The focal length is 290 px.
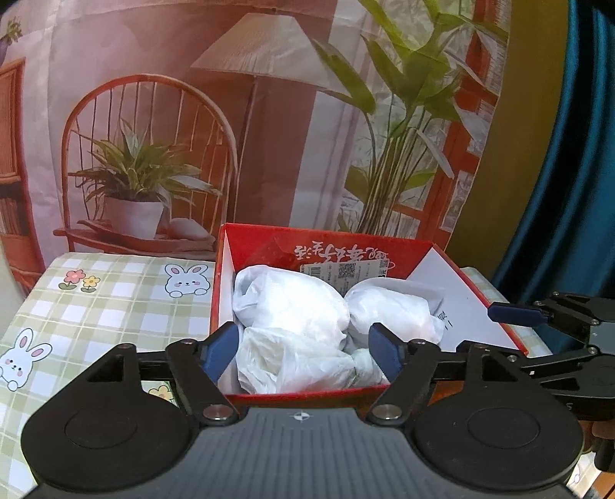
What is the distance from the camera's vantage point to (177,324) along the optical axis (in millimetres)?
346

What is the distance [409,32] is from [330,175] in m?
0.331

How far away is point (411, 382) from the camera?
2.85 inches

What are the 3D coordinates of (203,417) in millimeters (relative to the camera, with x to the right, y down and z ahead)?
(-23, 36, 56)

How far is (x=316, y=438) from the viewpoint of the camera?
50 mm

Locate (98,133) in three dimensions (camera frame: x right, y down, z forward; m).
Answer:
(-0.393, -0.245, 0.413)

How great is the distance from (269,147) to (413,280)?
332 millimetres

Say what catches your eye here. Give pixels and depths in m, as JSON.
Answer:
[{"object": "white bags", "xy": [292, 307], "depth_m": 0.260}]

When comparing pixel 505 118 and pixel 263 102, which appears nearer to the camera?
pixel 263 102

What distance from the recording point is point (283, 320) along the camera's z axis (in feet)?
0.813

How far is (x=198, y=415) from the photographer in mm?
57

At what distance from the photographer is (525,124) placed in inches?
19.30

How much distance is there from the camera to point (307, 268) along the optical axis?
37.9 cm

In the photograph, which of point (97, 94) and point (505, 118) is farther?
point (505, 118)

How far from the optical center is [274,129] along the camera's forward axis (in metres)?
0.467

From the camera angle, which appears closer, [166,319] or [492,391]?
[492,391]

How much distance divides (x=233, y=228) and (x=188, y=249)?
288 millimetres

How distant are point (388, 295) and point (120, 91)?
0.556 metres
